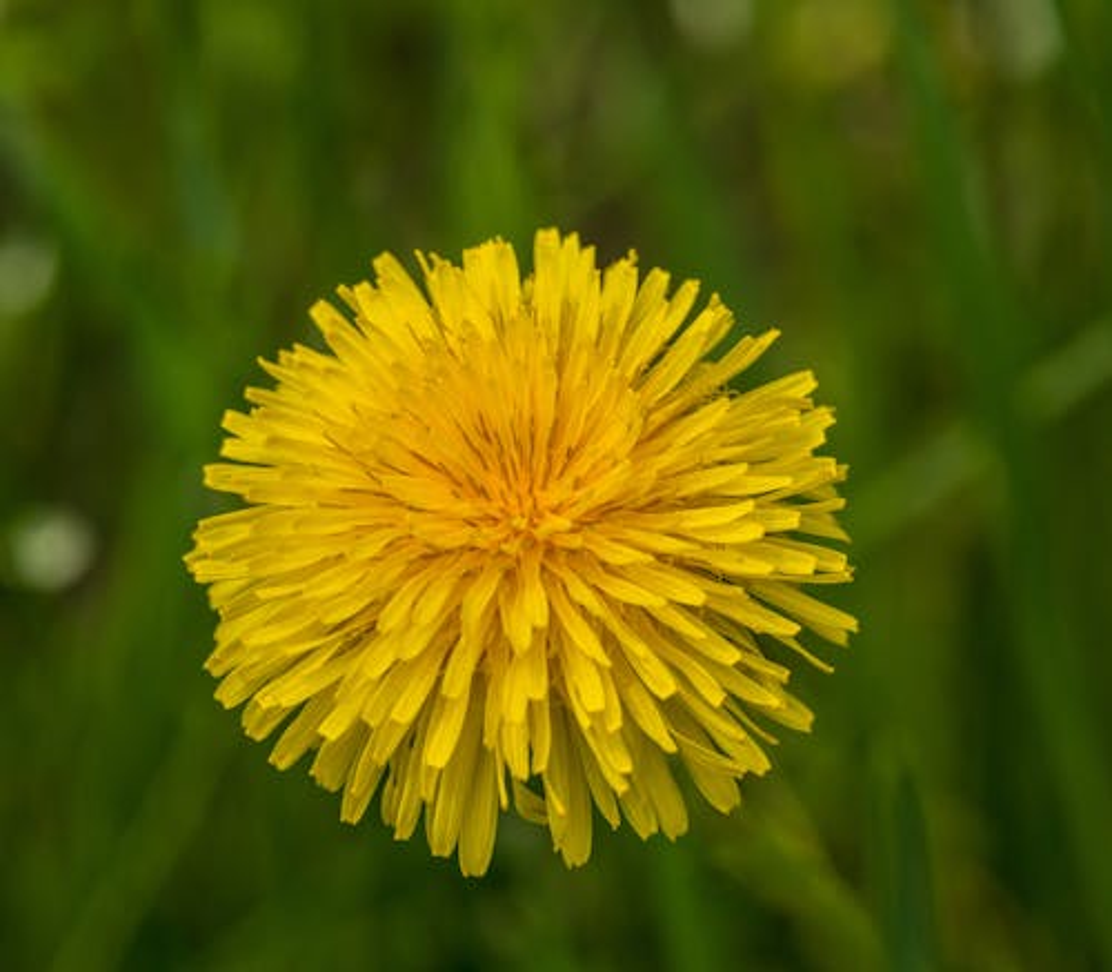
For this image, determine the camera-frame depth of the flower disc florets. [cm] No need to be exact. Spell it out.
Fifteen centimetres.

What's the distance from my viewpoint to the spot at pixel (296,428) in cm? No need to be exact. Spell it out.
Fifteen centimetres.

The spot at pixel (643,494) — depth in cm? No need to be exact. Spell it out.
Fifteen centimetres.

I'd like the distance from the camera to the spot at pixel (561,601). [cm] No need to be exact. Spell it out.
Fourteen centimetres.

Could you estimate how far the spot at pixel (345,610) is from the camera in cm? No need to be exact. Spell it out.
Fourteen centimetres.

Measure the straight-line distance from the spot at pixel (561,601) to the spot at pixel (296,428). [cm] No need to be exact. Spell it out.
Two centimetres.

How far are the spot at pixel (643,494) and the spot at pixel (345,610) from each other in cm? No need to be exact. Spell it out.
Two centimetres.

